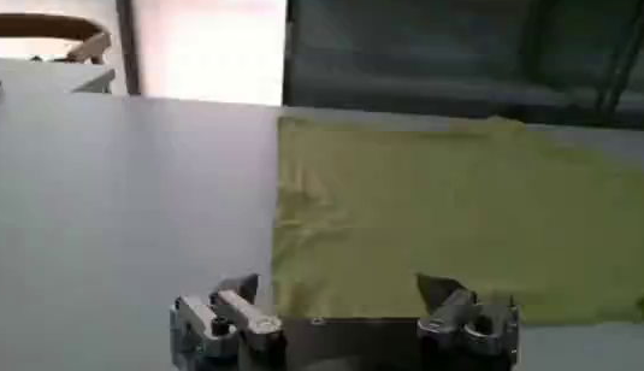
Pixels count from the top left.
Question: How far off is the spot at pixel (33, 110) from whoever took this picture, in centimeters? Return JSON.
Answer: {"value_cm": 58.5}

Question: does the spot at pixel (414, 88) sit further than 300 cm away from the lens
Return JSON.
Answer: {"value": false}

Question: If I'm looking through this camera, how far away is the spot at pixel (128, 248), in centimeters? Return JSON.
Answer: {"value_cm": 32.5}

